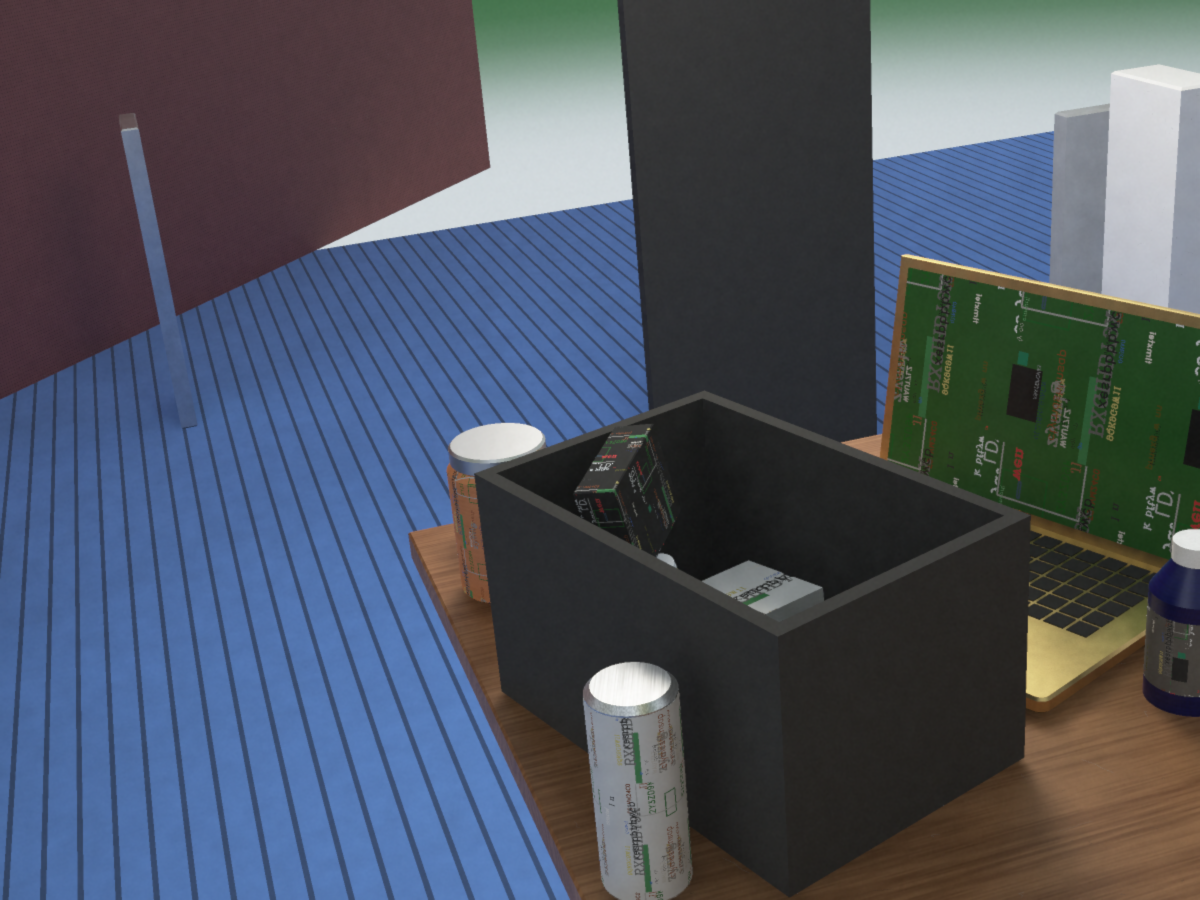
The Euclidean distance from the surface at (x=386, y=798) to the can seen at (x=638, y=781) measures six feet.
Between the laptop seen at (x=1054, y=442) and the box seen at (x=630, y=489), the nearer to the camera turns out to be the box.
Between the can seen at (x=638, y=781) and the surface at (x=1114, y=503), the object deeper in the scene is the surface at (x=1114, y=503).
